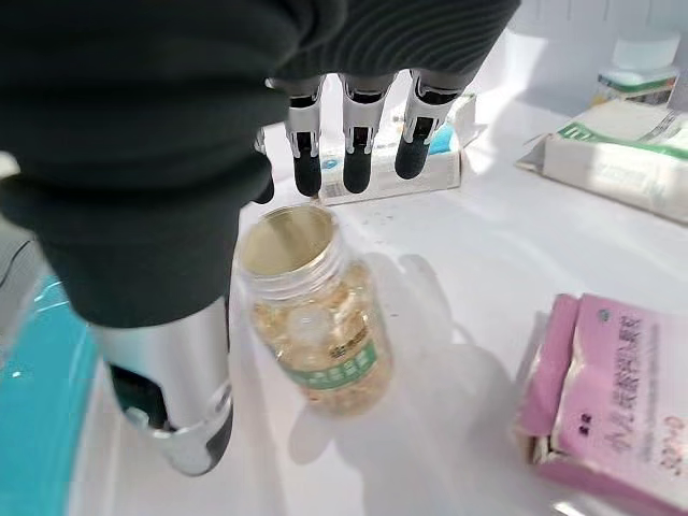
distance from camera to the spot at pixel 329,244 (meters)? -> Depth: 0.115 meters.
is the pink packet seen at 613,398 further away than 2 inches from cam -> yes
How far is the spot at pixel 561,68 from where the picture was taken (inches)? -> Roughly 12.2 inches from the viewpoint.
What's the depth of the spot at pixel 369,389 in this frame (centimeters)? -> About 15.7 centimeters.
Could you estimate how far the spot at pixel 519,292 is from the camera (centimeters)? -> It's roughly 19.7 centimeters from the lens.
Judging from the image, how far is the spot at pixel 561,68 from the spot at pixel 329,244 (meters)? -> My estimate is 0.339 meters.
